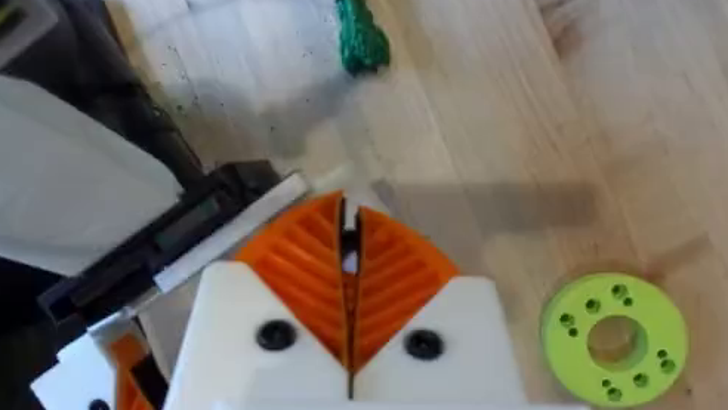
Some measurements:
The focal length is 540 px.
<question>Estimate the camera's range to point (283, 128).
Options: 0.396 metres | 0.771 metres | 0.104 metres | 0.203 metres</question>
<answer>0.396 metres</answer>
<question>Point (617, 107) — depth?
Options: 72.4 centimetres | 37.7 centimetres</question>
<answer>37.7 centimetres</answer>
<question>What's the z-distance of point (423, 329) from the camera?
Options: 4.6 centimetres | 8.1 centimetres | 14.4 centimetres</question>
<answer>14.4 centimetres</answer>
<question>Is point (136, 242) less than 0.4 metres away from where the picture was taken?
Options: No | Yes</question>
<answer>Yes</answer>
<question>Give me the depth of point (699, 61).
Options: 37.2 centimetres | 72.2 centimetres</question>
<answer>37.2 centimetres</answer>
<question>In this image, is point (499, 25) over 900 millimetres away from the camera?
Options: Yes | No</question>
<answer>No</answer>
